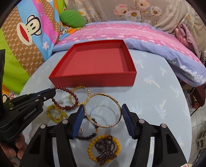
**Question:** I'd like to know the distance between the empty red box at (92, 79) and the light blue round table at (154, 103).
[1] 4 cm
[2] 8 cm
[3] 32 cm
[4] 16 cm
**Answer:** [4]

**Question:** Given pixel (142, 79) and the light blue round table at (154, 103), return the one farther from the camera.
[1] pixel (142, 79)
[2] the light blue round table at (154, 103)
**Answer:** [1]

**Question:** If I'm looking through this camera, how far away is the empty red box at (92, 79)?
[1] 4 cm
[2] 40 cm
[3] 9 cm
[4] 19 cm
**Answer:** [4]

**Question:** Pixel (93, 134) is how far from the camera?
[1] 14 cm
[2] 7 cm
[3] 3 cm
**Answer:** [1]

